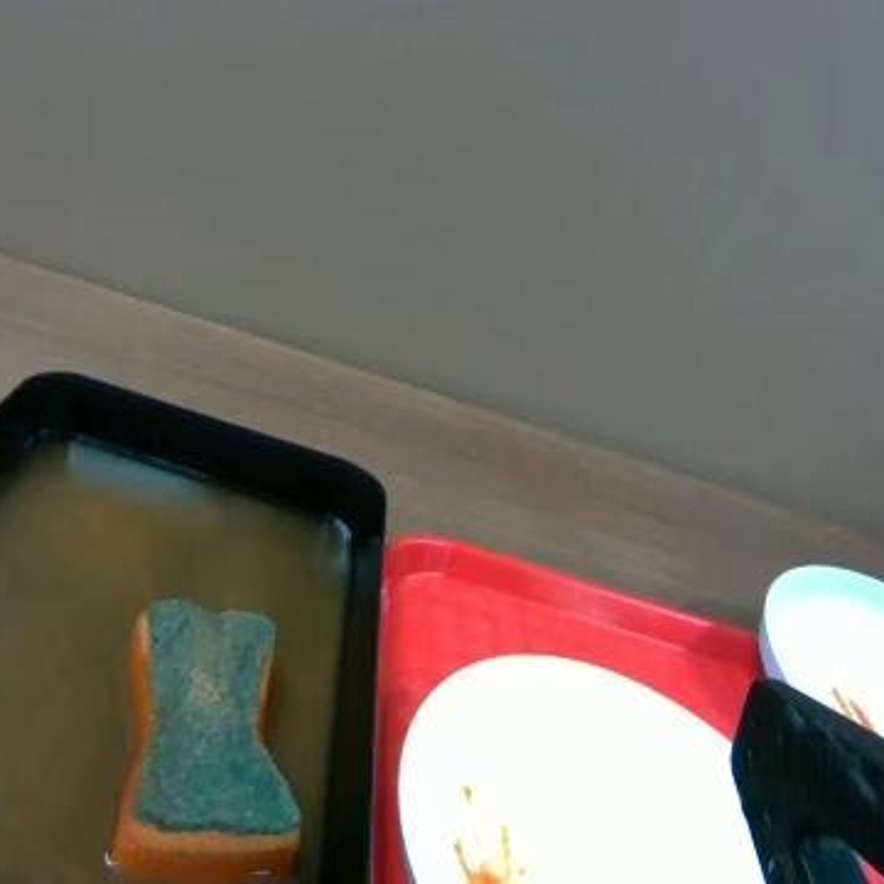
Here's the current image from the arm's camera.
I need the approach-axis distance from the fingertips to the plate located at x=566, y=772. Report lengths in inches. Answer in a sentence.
The axial distance from the jaws to the plate located at x=566, y=772 is 6.4 in.
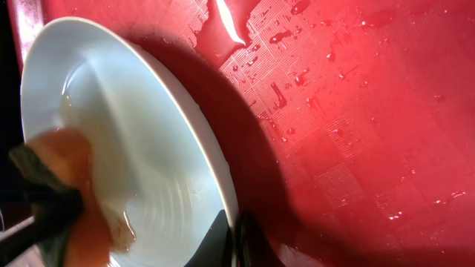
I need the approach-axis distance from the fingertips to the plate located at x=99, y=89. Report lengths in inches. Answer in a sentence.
The axial distance from the jaws to the plate located at x=99, y=89 is 2.3 in.
